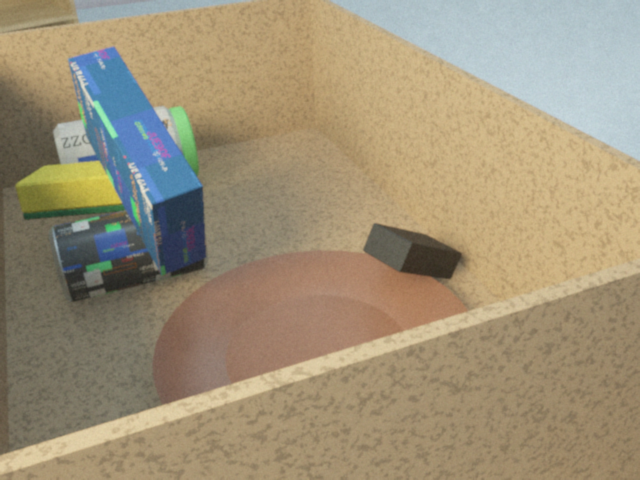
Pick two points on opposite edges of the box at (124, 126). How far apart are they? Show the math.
Actual span ≈ 18.5 cm
Edges: (86, 54), (197, 260)
Span in pixels = sqrt((197 - 86)^2 + (260 - 54)^2) = 234 px
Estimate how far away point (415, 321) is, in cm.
52.9
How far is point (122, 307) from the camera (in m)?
0.57
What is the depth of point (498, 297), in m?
0.56
